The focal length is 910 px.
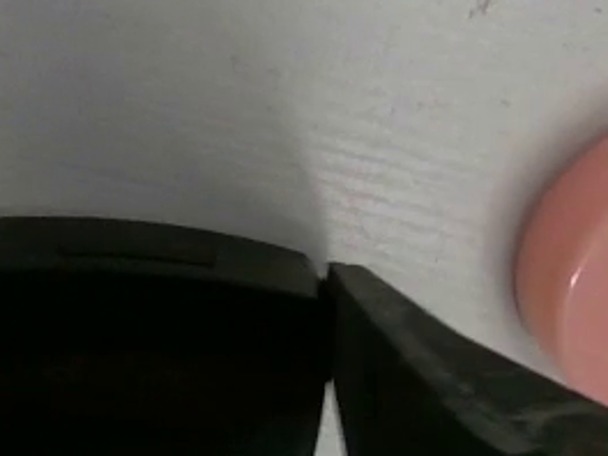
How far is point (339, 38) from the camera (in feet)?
0.47

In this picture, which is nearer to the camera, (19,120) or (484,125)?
(19,120)

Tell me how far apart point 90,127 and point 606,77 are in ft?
0.28

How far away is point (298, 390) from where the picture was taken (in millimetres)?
141

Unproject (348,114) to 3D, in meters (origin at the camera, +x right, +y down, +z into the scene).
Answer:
(0.007, -0.019, 0.150)

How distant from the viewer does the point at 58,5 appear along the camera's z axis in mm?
130

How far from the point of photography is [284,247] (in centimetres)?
15.6

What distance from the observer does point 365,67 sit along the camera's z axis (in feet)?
0.48

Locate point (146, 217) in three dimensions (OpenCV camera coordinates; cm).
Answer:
(-2.6, -0.2, 14.9)

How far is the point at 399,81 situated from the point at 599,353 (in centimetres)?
5.8

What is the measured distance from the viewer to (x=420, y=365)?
0.10 metres

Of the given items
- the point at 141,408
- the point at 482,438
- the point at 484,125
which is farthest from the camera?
the point at 484,125

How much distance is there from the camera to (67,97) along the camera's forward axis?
0.449 ft

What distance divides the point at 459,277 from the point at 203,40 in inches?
2.54

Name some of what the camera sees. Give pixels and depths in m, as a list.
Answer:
- black square case [111, 424]: 0.134 m

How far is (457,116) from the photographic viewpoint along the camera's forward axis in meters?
0.15

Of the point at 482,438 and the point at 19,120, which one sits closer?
the point at 482,438

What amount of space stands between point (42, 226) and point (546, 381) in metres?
0.08
